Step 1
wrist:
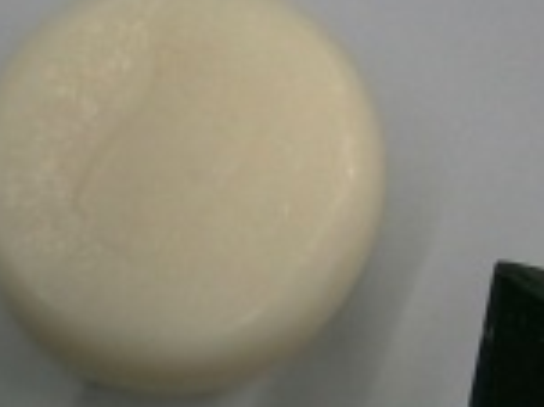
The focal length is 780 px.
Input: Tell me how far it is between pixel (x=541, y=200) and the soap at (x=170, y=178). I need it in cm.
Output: 7.9 centimeters.
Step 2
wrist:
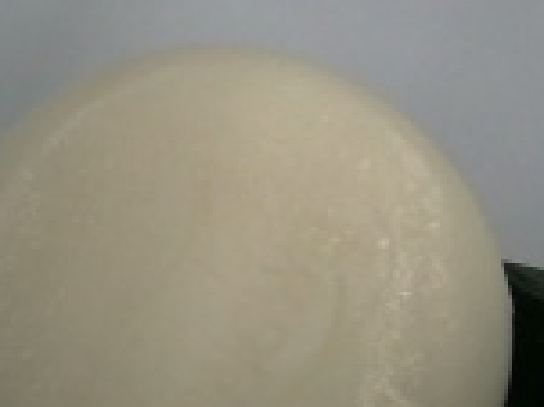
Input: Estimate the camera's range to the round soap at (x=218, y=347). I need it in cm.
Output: 7.9 centimeters.
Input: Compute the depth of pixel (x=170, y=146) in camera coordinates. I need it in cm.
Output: 8.3 centimeters.
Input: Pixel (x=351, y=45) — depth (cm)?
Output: 13.1 centimeters.
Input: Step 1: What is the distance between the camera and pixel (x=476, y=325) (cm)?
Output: 15.2 centimeters.
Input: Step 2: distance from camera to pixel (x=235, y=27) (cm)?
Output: 12.9 centimeters.
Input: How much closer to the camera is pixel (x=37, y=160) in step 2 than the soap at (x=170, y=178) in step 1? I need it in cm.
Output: 3.3 centimeters.
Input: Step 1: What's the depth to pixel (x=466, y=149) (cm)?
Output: 16.2 centimeters.
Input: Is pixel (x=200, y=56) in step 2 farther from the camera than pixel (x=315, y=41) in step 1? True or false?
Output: False.
